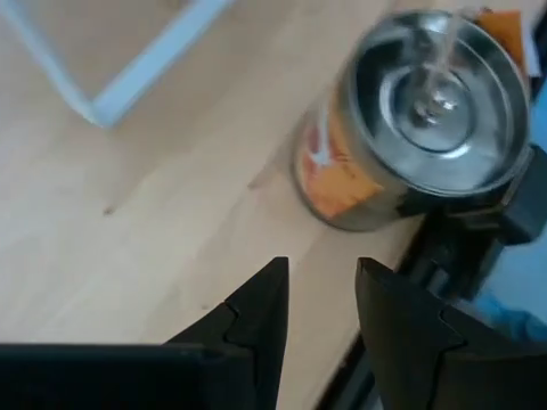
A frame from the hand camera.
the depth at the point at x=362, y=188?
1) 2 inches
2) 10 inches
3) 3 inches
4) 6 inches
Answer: 4
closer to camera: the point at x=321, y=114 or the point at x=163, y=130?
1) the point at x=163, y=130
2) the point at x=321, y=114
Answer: 2
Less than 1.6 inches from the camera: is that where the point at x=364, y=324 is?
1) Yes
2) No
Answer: 2
